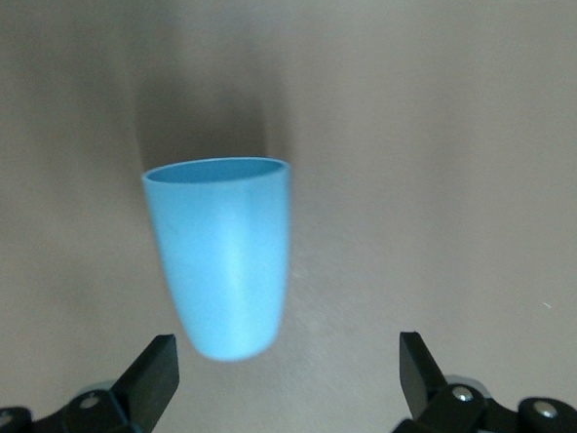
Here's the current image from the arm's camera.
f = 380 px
The in-plane displacement between the gripper axis and the cup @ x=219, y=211 amounts to 3.2 cm to the left and 5.5 cm up.
Counting only the direction the gripper points, the cup is ahead of the jaw tips by 1.3 cm.
